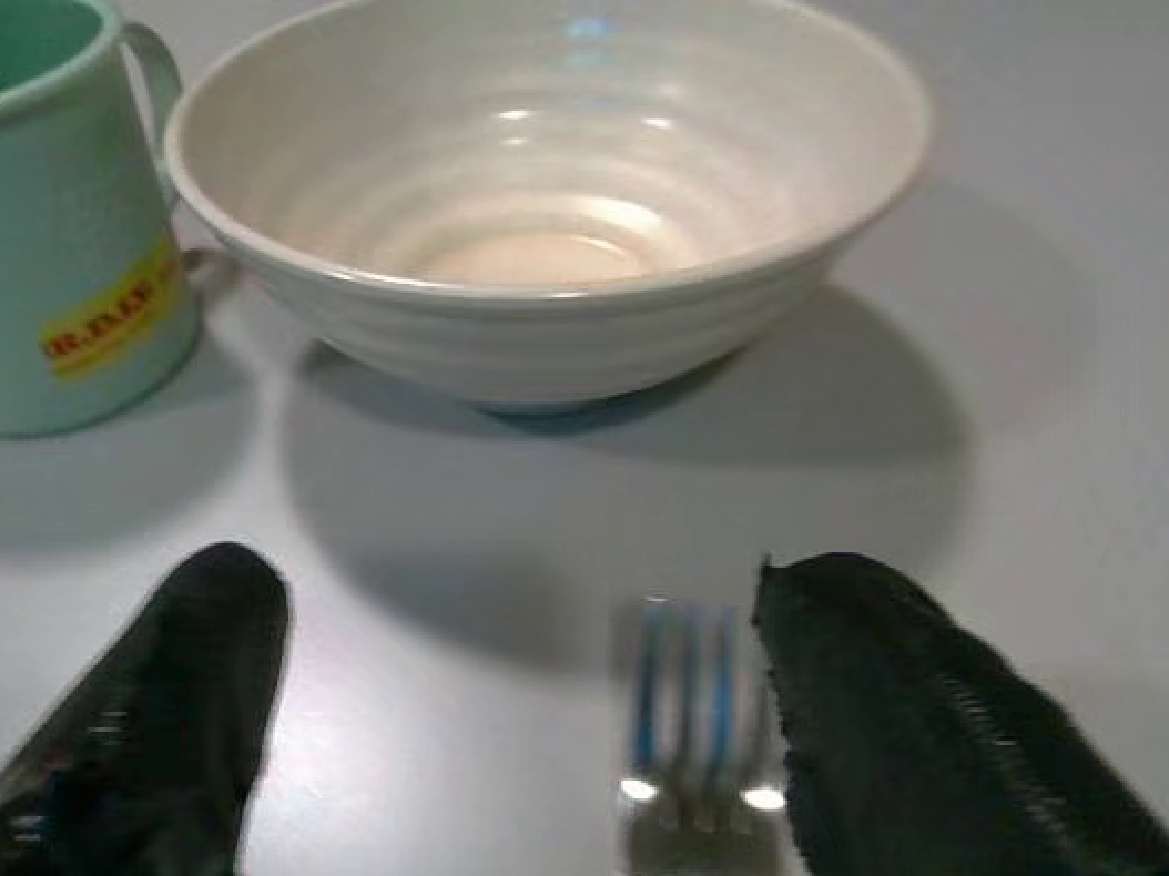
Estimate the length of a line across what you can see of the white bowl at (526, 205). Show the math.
Actual span ~ 13.1 cm
Edges: (187, 205), (892, 205)
Apparent span = 892 - 187 = 705 px
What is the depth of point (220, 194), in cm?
20.7
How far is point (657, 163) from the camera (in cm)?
24.1
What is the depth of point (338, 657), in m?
0.18
